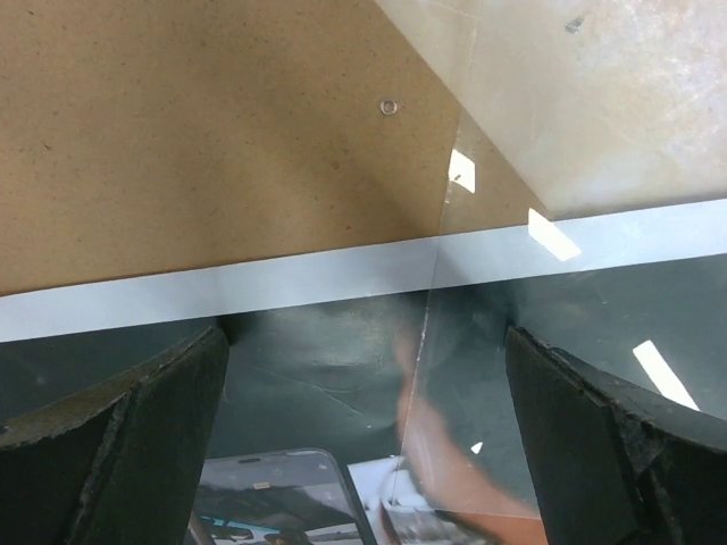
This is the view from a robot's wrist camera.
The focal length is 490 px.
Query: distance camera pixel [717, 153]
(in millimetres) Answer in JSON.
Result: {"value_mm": 128}
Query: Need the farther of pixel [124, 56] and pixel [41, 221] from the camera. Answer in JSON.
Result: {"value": "pixel [41, 221]"}
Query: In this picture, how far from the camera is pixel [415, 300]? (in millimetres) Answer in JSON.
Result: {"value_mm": 148}
